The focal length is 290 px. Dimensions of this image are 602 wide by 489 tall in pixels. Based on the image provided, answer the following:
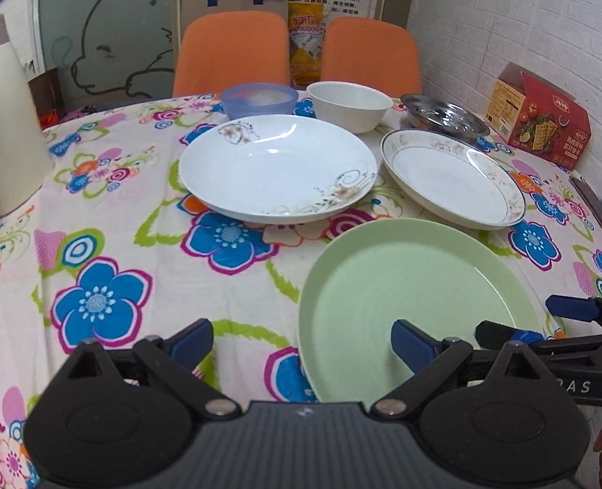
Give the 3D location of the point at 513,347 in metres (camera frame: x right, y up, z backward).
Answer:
(0.072, -0.034, -0.074)

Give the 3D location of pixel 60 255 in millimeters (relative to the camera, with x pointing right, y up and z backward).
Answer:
(-210, -8, -189)

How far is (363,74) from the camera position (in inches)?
32.12

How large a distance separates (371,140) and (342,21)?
2.278 feet

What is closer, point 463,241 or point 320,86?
point 463,241

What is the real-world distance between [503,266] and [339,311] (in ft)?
0.455

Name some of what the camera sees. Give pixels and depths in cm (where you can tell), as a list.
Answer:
- steel bowl [442,116]: 38.4 cm
- cream jug [10,129]
- white bowl [349,104]
- pale green plate [415,289]: 19.4 cm
- blue bowl [259,100]

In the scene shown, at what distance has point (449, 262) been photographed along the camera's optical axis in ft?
0.700

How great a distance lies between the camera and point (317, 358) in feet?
0.499

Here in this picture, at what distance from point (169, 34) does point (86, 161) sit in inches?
45.99

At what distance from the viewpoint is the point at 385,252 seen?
0.213 metres

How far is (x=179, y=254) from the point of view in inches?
7.93

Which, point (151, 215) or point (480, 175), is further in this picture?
point (480, 175)

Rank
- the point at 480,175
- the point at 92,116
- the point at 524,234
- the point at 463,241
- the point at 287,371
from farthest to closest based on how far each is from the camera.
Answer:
the point at 92,116, the point at 480,175, the point at 524,234, the point at 463,241, the point at 287,371

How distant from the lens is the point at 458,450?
0.039m

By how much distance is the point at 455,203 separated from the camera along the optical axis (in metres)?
0.268

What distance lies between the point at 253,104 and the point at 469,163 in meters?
0.304

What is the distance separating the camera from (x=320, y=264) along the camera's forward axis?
0.600 feet
